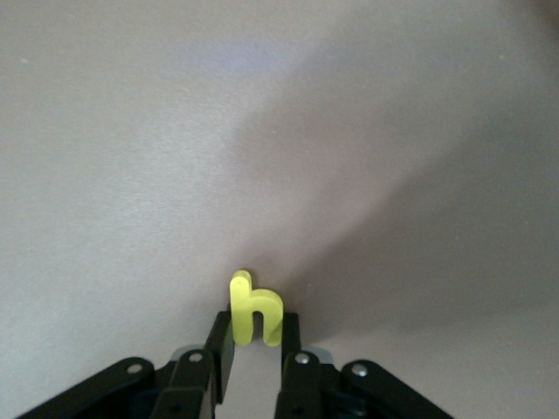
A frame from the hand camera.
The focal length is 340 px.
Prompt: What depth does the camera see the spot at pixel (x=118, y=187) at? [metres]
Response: 0.155 m

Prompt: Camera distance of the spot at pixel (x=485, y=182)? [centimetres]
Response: 14.1 cm

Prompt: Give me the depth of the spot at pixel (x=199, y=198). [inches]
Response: 6.0 in

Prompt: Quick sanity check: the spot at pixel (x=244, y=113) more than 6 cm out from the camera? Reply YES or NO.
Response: YES

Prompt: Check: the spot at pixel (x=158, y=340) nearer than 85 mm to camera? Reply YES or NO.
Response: NO

